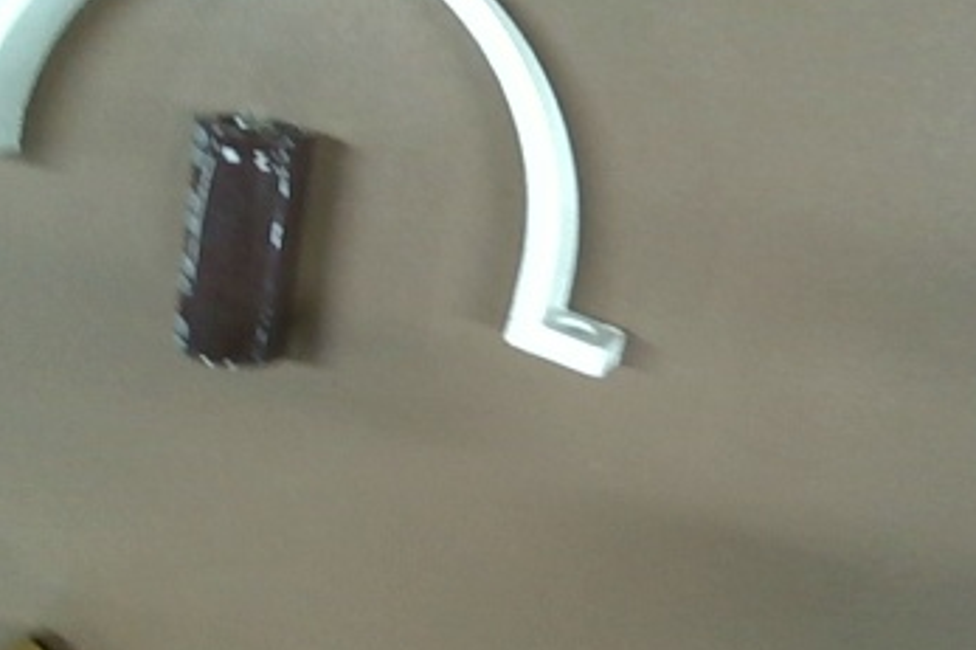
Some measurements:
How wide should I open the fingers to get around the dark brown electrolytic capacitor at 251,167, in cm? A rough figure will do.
About 3 centimeters
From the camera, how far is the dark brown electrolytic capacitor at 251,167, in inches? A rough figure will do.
About 11 inches
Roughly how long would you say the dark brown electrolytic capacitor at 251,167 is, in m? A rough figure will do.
About 0.06 meters
